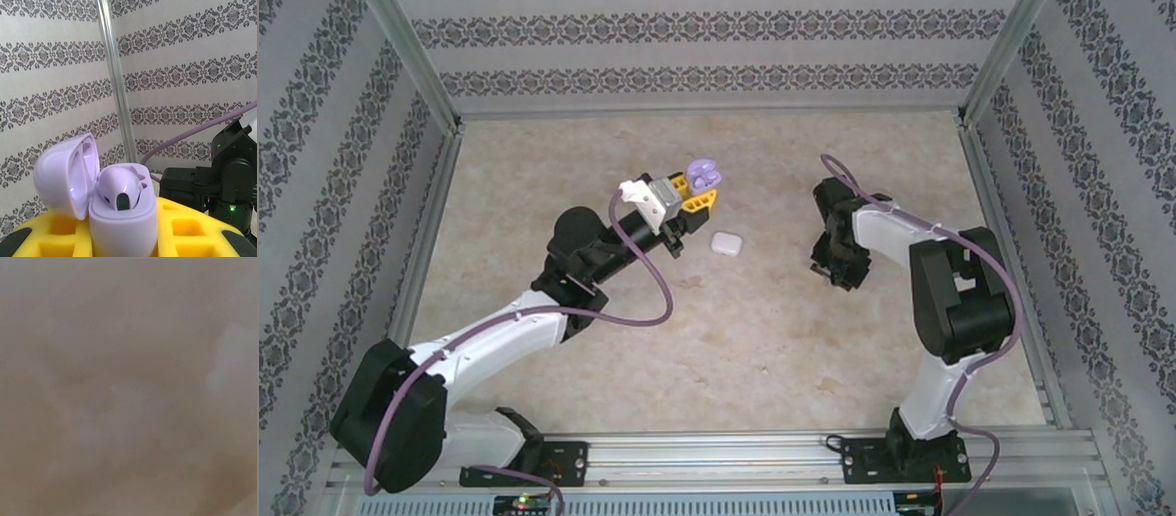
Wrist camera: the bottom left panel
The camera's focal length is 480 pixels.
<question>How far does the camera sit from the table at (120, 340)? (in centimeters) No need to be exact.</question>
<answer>Roughly 8 cm.</answer>
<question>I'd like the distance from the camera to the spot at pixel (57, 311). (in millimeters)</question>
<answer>Roughly 76 mm.</answer>
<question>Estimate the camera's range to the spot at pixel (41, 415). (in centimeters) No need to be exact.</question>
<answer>Roughly 8 cm.</answer>
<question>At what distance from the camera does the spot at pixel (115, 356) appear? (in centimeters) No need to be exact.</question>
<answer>Roughly 8 cm.</answer>
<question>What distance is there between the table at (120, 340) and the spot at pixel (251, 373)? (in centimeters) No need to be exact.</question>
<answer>Roughly 2 cm.</answer>
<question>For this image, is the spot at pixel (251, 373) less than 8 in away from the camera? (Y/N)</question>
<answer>Y.</answer>
